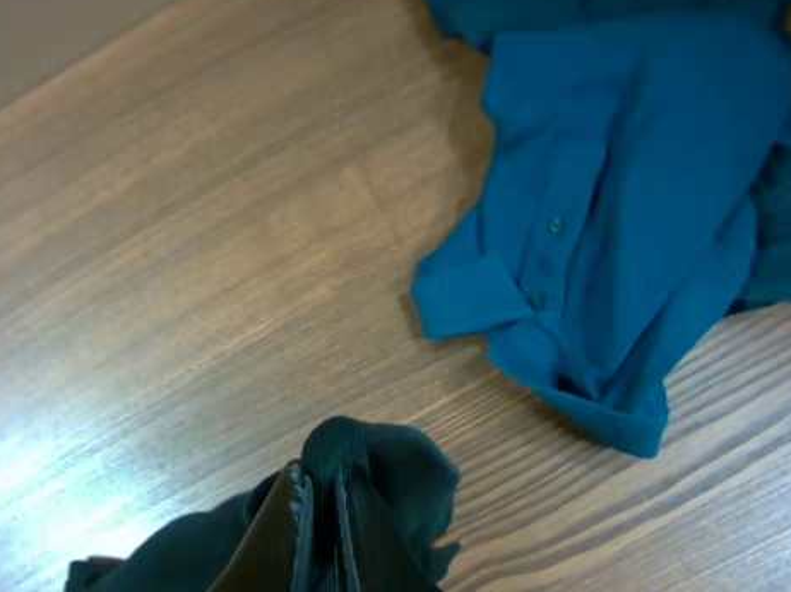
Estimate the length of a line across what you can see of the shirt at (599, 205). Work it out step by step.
True span ≈ 28.7 cm
Edge pixels: (523, 382), (682, 15)
Span in pixels = √((682 - 523)² + (382 - 15)²) = 400 px
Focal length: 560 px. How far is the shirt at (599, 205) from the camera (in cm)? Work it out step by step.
Distance from the camera = focal length × true span / span in pixels = 560 × 28.7 / 400 = 40.2 cm
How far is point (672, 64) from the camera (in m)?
0.38
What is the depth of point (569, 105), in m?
0.41
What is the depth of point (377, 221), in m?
0.49
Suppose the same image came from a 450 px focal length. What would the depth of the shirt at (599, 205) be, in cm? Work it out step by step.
Distance from the camera = focal length × true span / span in pixels = 450 × 28.7 / 400 = 32.3 cm
